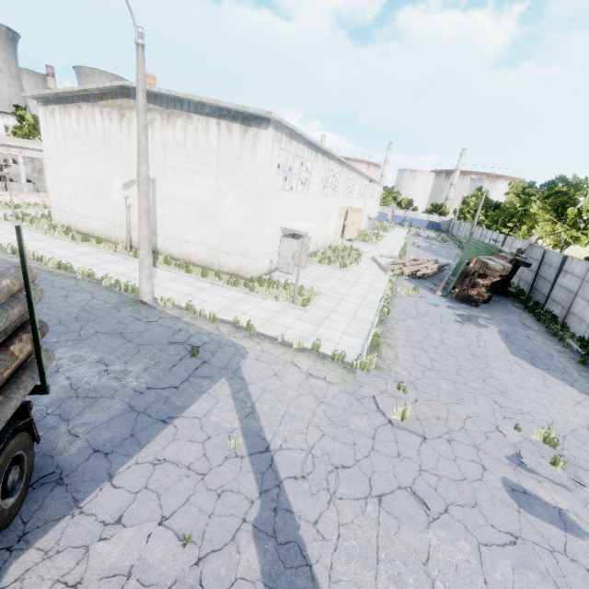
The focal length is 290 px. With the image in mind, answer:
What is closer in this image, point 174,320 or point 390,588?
point 390,588

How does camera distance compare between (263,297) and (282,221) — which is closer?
(263,297)

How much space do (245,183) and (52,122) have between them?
14230 millimetres

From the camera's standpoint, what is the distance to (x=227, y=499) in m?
5.10

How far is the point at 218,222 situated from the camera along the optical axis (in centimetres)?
1599

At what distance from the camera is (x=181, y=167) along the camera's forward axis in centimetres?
1592

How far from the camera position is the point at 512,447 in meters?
7.27

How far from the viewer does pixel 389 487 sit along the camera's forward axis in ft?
18.9

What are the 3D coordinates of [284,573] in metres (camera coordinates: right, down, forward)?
(-0.14, 4.02, 4.24)

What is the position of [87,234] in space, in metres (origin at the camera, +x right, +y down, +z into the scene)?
(-14.06, -4.10, 20.05)

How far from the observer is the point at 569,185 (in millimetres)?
26078

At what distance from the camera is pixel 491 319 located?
16.2m

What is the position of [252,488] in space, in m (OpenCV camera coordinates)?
(-0.76, 3.52, 5.35)

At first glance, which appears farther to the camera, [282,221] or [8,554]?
[282,221]

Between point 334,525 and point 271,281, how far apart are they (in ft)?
40.4

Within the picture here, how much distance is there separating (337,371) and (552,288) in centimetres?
1845

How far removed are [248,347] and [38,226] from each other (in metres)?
20.0

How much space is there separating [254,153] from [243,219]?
3.21 meters

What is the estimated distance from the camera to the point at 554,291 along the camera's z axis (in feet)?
61.7

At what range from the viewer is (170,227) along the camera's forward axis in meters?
17.3

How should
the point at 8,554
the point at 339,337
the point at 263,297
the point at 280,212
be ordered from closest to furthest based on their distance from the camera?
1. the point at 8,554
2. the point at 339,337
3. the point at 263,297
4. the point at 280,212

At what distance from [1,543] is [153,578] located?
2.20 m

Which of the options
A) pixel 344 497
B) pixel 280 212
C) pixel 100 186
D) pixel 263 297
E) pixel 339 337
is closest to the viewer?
pixel 344 497
